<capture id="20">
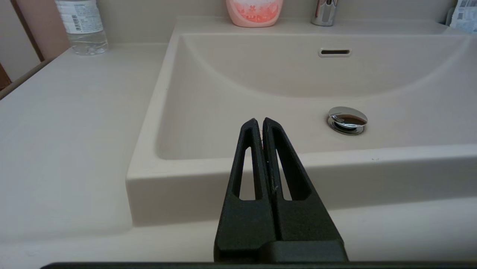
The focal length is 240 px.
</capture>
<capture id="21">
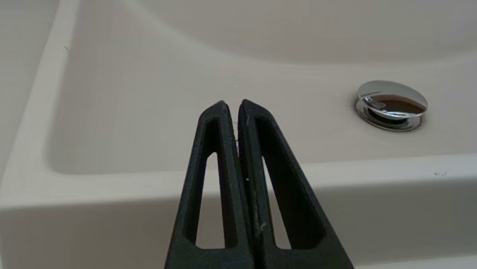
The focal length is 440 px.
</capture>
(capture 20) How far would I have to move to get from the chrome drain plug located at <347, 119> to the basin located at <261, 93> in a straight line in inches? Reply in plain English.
That's roughly 6.4 in.
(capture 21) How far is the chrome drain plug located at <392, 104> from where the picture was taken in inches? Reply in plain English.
16.4 in, roughly.
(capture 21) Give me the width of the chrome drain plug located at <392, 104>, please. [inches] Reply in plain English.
Roughly 2.5 in.
